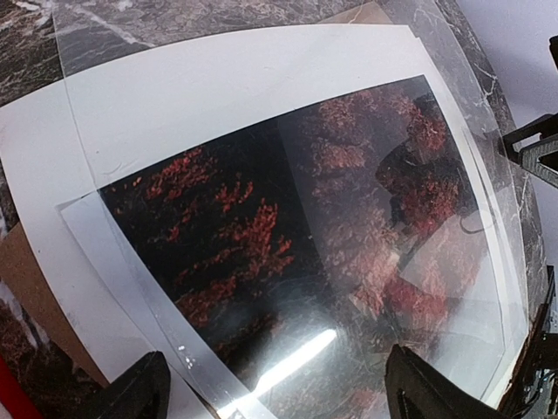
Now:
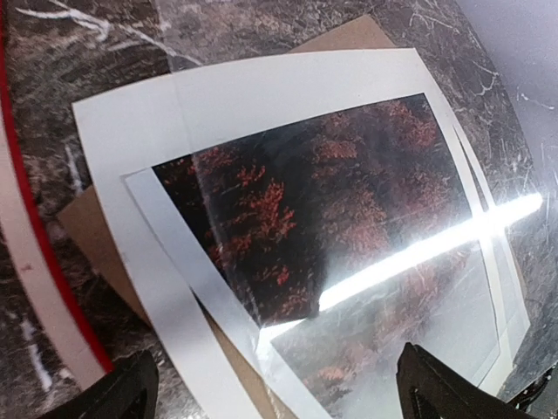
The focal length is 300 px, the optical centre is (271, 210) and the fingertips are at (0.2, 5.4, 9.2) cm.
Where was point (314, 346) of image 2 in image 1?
[316, 401]
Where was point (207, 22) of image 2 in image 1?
[180, 1]
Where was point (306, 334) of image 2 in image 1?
[307, 389]
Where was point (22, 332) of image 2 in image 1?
out of view
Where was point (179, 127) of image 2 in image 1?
[131, 131]
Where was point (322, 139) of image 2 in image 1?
[324, 144]
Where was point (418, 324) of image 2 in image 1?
[429, 353]
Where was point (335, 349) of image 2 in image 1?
[339, 399]
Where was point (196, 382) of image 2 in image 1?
out of view
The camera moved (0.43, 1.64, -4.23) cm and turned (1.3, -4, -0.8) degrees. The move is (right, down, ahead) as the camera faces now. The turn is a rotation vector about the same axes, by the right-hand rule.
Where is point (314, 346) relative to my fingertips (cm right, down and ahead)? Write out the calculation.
Match in image 1: (316, 401)
Lens distortion: too large to triangulate
Depth ≈ 16.6 cm
Right of the camera ≈ 2.6 cm
Down from the camera ≈ 8.2 cm
Offset = (right, down, depth) - fingertips = (2.6, 8.2, 16.6) - (0.2, 5.4, 9.2) = (2.4, 2.8, 7.4) cm
Between the fingers? no
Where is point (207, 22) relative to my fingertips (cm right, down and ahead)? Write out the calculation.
Match in image 1: (180, 1)
Lens distortion: too large to triangulate
Depth ≈ 17.4 cm
Right of the camera ≈ -4.3 cm
Down from the camera ≈ -12.9 cm
Offset = (right, down, depth) - fingertips = (-4.3, -12.9, 17.4) - (0.2, 5.4, 9.2) = (-4.5, -18.3, 8.2) cm
Between the fingers? no
